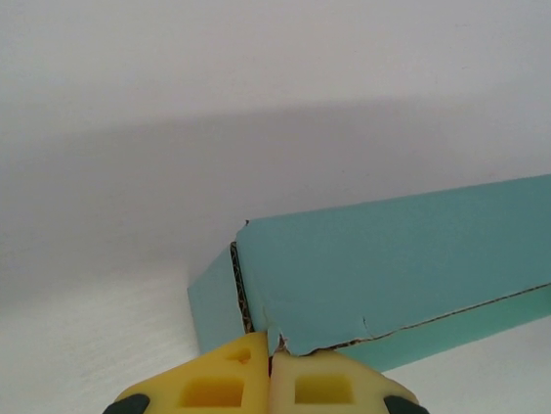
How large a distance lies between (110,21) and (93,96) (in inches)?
1.68

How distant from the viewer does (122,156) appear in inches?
7.36

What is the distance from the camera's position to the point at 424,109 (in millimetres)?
257

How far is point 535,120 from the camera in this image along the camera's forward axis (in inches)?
11.51

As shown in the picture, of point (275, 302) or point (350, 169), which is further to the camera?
point (350, 169)

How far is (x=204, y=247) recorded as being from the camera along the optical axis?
0.194 metres

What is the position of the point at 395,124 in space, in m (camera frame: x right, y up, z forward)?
(0.076, 0.052, 0.247)

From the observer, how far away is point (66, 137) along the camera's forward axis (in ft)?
0.589

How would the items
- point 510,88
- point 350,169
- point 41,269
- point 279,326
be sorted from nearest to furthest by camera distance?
point 279,326
point 41,269
point 350,169
point 510,88

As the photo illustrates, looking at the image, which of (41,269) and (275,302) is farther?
(41,269)

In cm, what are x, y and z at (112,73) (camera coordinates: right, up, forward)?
(-8.2, 6.7, 19.1)

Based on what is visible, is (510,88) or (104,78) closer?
(104,78)

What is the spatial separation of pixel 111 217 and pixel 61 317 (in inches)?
1.95

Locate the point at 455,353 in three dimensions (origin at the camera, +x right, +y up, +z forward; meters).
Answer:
(0.111, -0.090, 0.236)

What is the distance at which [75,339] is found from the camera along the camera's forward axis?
168 millimetres

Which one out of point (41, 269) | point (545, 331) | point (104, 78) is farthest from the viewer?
point (545, 331)

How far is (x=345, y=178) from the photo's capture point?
228 millimetres

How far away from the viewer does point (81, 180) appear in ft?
0.586

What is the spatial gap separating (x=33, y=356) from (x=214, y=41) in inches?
7.08

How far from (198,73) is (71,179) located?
86 mm

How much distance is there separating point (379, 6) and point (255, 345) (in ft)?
0.823

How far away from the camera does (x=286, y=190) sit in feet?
0.702

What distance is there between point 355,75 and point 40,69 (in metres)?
0.175
